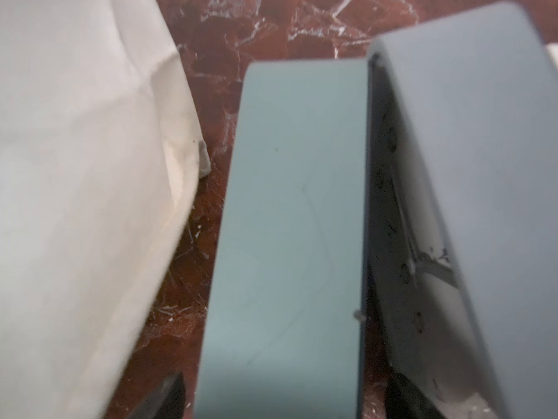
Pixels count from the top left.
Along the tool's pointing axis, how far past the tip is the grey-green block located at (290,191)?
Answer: Roughly 1.7cm
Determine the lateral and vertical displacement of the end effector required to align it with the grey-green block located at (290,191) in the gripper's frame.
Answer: 0.2cm right, 5.9cm up
